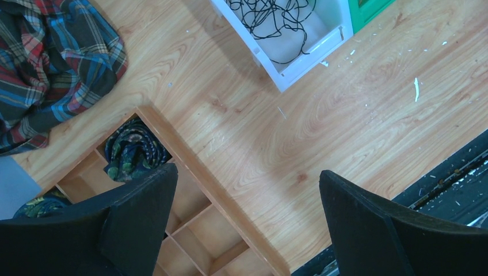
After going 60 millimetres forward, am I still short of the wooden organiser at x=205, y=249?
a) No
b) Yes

a)

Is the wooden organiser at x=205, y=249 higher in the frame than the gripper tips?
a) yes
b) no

b)

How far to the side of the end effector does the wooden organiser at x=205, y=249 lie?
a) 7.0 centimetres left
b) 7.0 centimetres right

a)

